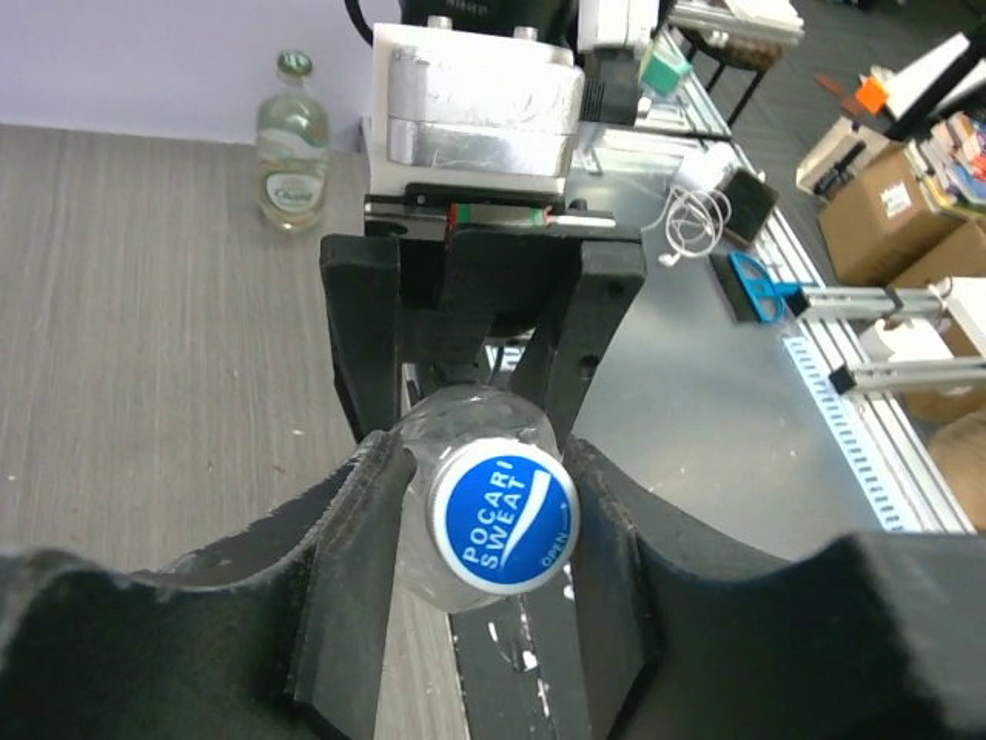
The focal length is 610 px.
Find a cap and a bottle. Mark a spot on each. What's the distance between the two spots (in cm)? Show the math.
Cap: at (504, 501), depth ≈ 11.6 cm
Bottle: at (293, 119), depth ≈ 50.9 cm
Gap across the image ≈ 29.5 cm
Depth gap = 50.9 − 11.6 = 39.3 cm
Total distance = √(gap across the image² + depth gap²) = √(29.5² + 39.3²) = 49.1 cm
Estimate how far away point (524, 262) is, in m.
0.194
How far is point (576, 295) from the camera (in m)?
0.188
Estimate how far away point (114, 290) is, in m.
0.516
